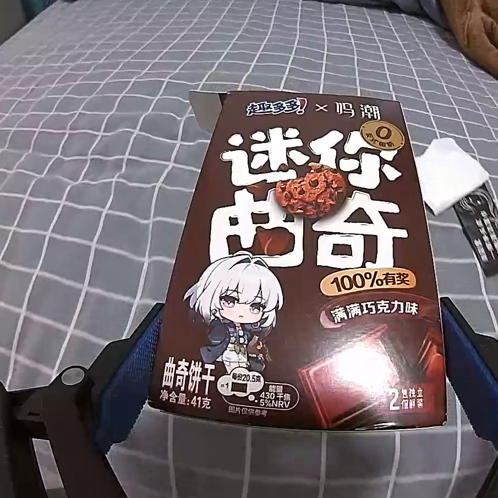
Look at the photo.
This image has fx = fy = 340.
The white tissue located at (x=451, y=175) is the target. Does the dark brown snack box located at (x=295, y=322) need to go farther from the camera or closer to it to reach it? Answer with one word.
Answer:
farther
Please say which way the white tissue located at (x=451, y=175) must be moved horizontally for it to be centred in this photo.
Answer:
left
Based on the image, is the dark brown snack box located at (x=295, y=322) less than 6.2 centimeters across? (yes/no)
Answer:
no
Hey, in this wrist-cam shot, is the white tissue located at (x=451, y=175) down or up from the dark brown snack box located at (x=295, y=322)?
Answer:
up
To get to the dark brown snack box located at (x=295, y=322), must the white tissue located at (x=451, y=175) move right or left in the picture?
Answer:
left
